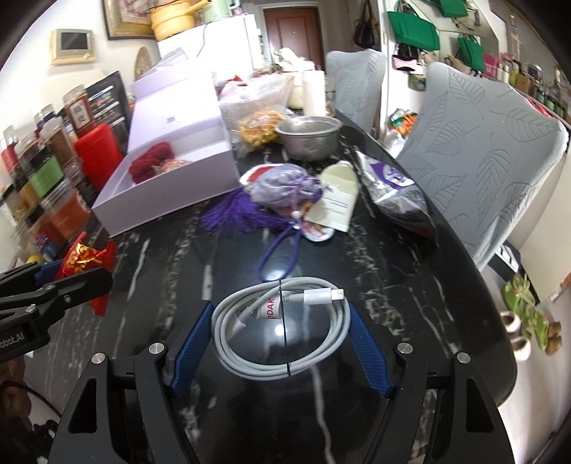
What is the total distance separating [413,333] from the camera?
135 mm

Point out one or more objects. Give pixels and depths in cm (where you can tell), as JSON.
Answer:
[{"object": "metal bowl", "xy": [308, 137], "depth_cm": 26.5}, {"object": "purple foil bag", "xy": [395, 192], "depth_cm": 18.6}, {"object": "coiled white cable", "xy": [282, 328]}, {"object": "cream sachet", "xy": [339, 200], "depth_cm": 22.3}]

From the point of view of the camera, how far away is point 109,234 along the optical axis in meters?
0.27

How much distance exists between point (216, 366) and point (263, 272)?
0.296ft

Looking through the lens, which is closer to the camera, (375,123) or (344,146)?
(344,146)

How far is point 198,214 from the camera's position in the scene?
0.26 metres

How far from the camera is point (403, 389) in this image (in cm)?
5.0

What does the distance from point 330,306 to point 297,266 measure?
0.08 metres

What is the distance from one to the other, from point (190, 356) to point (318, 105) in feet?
1.48

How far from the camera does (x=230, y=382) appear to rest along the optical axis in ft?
0.43

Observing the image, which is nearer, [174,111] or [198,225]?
[198,225]

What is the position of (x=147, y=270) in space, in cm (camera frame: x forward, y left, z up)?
(21.1, 14.7, -3.0)

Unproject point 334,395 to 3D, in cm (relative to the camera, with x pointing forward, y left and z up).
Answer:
(11.7, -3.6, -10.0)

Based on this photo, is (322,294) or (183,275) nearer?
(322,294)

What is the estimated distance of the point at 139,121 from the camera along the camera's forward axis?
390 millimetres

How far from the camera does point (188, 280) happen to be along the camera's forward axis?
19.6cm

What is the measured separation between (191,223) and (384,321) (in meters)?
0.23

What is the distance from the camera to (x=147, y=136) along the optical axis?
37.6cm
